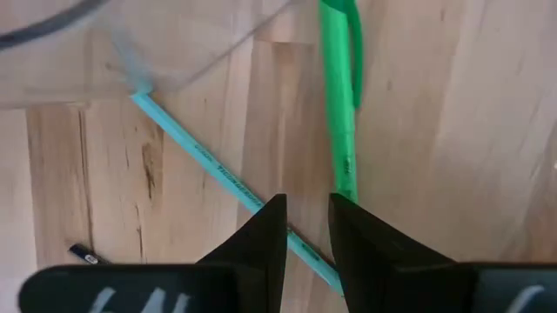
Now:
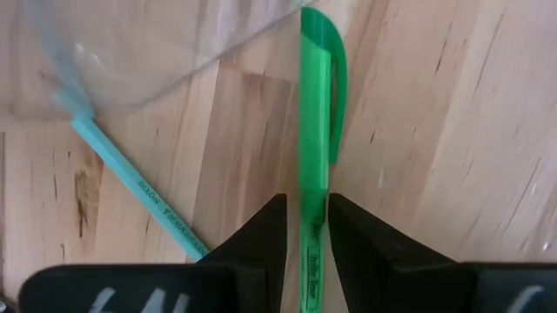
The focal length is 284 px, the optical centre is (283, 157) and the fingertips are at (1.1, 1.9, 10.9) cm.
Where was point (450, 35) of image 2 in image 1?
out of view
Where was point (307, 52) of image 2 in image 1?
[326, 16]
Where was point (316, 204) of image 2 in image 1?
[346, 144]
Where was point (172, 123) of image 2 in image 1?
[218, 93]
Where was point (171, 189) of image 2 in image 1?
[222, 148]
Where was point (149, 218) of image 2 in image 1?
[205, 175]
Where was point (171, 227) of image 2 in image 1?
[224, 179]
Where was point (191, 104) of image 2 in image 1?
[232, 75]
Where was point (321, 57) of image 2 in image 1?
[339, 18]
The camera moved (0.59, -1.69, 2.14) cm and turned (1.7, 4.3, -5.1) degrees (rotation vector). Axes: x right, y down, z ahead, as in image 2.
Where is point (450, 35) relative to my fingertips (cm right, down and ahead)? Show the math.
Match in image 1: out of view, so can't triangulate
Depth by eye ≈ 10.2 cm
Right of the camera = (x - centre x) * depth / focal length = (450 - 283) * 10.2 / 284 = 6.0 cm
Down from the camera = (y - centre y) * depth / focal length = (35 - 157) * 10.2 / 284 = -4.4 cm
From the fingertips = (right, down, depth) - fingertips = (6.0, -4.4, 10.2) - (1.1, 1.9, 10.9) = (4.9, -6.3, -0.7) cm
Between the fingers? no
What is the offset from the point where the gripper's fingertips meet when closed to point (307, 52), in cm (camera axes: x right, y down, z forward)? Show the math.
Match in image 1: (326, 16)
Lens distortion: small
With the camera's turn undone = (326, 16) rotated by (-1.7, -4.3, 5.1) degrees = (316, 31)
Disparity in y = 31 - 52 = -21 px
Pixels from centre = 31 - 157 = -126 px
Depth = (focal length * move down - pixels from centre * move ahead) / disparity = (284 * (-1.69) - (-126) * 2.14) / (-21) = (-479.96 - (-269.64)) / (-21) = -210.32 / (-21) = 10.0 cm
Right of the camera = (x - centre x) * depth / focal length = (307 - 283) * 10.0 / 284 = 0.8 cm
Down from the camera = (y - centre y) * depth / focal length = (52 - 157) * 10.0 / 284 = -3.7 cm
From the fingertips = (right, down, depth) - fingertips = (0.8, -3.7, 10.0) - (1.1, 1.9, 10.9) = (-0.3, -5.6, -0.9) cm
Between the fingers? no
